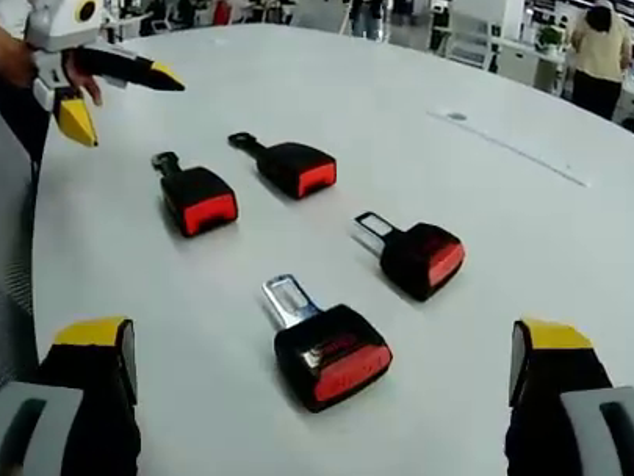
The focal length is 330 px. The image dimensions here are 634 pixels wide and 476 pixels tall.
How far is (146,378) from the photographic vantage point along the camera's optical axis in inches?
6.65

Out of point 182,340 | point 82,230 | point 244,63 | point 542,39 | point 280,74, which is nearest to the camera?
point 182,340

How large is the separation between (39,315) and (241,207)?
207 millimetres

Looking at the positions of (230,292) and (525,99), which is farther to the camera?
(525,99)

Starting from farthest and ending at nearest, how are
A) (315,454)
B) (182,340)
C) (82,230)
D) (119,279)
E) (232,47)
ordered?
(232,47) → (82,230) → (119,279) → (182,340) → (315,454)

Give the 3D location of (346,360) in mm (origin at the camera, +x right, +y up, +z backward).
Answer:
(15, -63, -161)

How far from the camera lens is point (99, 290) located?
21.1 cm

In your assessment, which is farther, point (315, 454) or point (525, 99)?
point (525, 99)

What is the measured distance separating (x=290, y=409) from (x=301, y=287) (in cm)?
9.3

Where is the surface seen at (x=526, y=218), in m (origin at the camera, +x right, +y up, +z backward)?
(0.236, 0.013, -0.323)

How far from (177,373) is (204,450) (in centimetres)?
5.1

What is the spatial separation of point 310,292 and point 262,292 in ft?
0.112

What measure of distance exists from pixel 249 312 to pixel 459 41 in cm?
412.7

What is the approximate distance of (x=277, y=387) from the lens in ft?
0.584

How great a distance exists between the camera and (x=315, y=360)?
159mm

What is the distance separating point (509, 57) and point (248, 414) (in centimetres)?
396.5

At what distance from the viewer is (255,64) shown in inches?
30.10

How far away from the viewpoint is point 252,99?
0.554 meters

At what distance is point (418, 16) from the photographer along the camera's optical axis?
15.301 ft

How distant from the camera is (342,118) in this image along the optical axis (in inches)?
19.92

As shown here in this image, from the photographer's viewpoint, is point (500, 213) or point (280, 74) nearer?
point (500, 213)

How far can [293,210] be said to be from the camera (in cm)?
30.9

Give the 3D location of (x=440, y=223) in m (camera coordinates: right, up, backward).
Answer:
(0.119, 0.012, -0.307)
